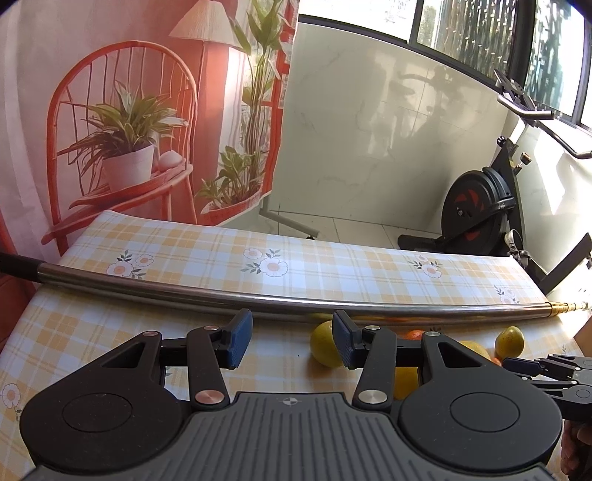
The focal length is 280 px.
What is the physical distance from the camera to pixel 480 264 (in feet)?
1.563

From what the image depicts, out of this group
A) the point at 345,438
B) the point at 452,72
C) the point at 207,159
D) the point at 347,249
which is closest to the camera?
the point at 345,438

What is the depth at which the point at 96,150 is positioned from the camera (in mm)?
429

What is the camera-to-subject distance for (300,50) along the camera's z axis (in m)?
0.981

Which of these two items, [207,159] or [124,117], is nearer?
[124,117]

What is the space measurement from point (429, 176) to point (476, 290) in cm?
116.5

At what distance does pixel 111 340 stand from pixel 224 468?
0.887 feet

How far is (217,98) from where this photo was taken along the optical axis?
67.7 centimetres

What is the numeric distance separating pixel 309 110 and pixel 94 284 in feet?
3.813

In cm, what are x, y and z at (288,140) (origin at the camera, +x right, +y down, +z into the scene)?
(-1.2, -51.9, 122.6)

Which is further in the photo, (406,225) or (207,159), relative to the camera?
(406,225)

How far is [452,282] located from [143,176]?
0.678m

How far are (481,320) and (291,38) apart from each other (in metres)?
1.071

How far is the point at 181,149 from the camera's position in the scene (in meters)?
0.655

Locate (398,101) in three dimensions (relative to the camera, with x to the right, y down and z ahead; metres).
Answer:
(0.523, -0.725, 1.130)

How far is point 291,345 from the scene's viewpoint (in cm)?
28.0

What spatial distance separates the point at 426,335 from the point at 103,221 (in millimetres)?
498

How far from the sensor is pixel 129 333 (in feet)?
0.820

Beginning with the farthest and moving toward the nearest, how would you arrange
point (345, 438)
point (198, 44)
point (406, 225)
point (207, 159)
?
point (406, 225), point (207, 159), point (198, 44), point (345, 438)

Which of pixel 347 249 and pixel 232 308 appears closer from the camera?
pixel 232 308

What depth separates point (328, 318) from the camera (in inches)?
11.76

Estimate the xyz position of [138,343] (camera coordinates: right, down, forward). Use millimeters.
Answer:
(-54, 32, 83)

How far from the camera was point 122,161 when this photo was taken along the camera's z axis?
50.0 cm
